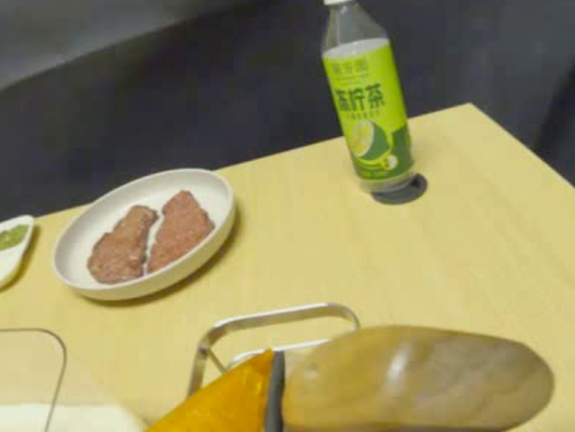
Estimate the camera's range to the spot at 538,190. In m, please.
approximately 0.373 m
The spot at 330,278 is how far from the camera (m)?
approximately 0.362 m
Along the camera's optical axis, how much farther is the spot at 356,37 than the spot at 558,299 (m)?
approximately 0.079 m
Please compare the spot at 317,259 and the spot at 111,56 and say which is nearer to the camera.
the spot at 317,259
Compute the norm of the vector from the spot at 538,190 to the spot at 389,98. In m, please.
approximately 0.160 m
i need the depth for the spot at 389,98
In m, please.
approximately 0.376 m
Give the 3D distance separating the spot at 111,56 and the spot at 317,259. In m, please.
approximately 0.470 m
